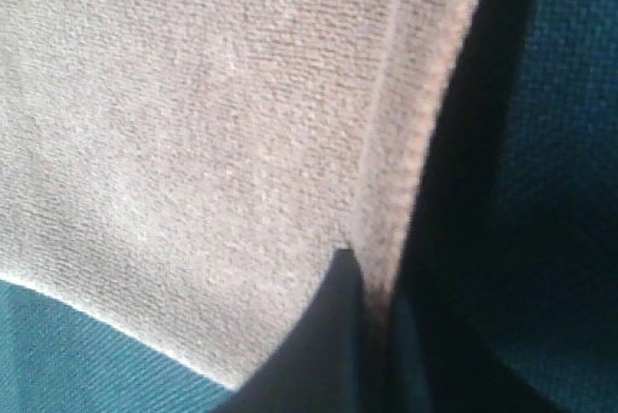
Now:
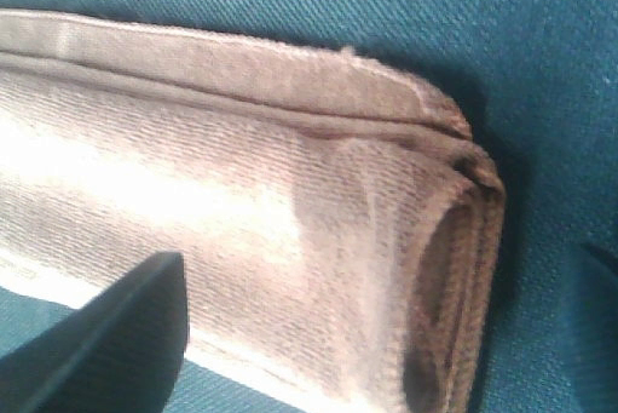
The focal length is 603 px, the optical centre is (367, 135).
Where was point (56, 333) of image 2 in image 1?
on the gripper
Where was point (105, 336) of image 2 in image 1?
on the gripper
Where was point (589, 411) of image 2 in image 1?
on the gripper
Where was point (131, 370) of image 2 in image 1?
on the gripper
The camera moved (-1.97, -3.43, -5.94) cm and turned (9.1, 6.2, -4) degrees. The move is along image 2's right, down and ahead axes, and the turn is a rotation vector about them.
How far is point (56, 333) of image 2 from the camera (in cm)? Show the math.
Match in image 1: it moves with the camera, so can't triangulate
Depth ~ 8.6 cm
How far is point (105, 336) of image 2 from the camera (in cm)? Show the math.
Match in image 1: it moves with the camera, so can't triangulate
Depth ~ 8.6 cm
